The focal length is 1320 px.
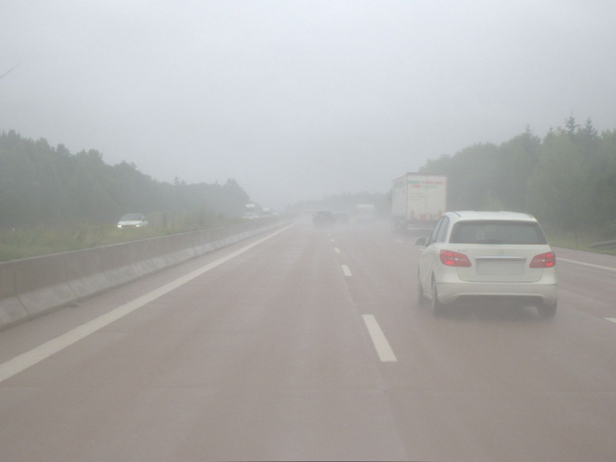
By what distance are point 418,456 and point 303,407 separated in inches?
89.9

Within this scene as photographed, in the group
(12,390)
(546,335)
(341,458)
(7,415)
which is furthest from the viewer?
(546,335)

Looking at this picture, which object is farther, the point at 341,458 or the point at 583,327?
the point at 583,327

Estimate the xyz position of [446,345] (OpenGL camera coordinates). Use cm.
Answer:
(178, -146, -1689)

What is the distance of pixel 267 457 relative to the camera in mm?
8279

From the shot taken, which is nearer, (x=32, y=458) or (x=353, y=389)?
(x=32, y=458)

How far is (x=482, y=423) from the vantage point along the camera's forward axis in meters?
9.82

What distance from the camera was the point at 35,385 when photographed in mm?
11526

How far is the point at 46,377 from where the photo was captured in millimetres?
12023

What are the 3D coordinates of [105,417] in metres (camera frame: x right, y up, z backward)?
(-1.48, -1.35, -9.62)

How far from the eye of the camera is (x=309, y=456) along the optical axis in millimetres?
8367

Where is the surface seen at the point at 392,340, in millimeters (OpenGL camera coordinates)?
(1000, -1288, -15574)

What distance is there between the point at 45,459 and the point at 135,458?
54 cm

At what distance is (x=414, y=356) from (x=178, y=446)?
19.2 ft

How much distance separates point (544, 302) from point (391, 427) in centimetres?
801

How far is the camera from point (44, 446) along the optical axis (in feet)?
28.1

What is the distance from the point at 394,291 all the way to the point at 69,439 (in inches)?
341

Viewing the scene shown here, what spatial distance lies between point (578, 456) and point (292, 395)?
313 centimetres

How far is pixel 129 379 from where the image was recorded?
38.6 feet

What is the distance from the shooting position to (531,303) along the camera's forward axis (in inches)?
665

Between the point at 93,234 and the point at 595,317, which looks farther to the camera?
the point at 93,234

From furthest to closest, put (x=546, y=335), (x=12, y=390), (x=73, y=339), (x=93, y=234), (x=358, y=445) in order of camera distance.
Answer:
(x=93, y=234) → (x=546, y=335) → (x=73, y=339) → (x=12, y=390) → (x=358, y=445)

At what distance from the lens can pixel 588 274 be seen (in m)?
17.0
